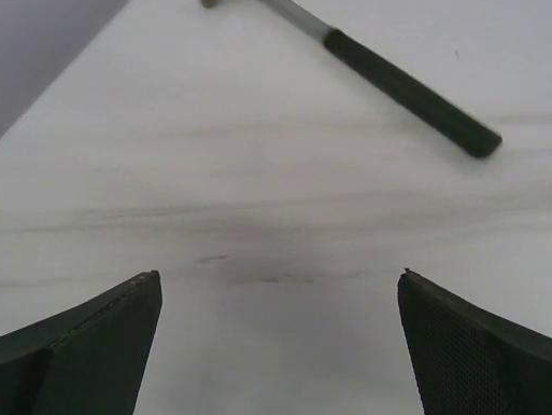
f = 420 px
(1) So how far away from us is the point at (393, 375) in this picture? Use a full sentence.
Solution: The point at (393, 375) is at a depth of 7.3 inches.
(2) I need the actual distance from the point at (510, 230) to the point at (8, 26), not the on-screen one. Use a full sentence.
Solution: A string stretched from the point at (510, 230) to the point at (8, 26) would measure 14.3 inches.
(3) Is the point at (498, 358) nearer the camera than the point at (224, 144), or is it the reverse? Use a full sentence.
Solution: Of the point at (498, 358) and the point at (224, 144), the camera is closer to the point at (498, 358).
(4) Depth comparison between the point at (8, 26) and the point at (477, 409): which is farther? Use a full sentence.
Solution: When the point at (8, 26) and the point at (477, 409) are compared by camera distance, the farther is the point at (8, 26).
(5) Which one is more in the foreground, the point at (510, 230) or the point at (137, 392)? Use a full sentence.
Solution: Comparing the point at (510, 230) and the point at (137, 392), the smaller distance from the camera belongs to the point at (137, 392).
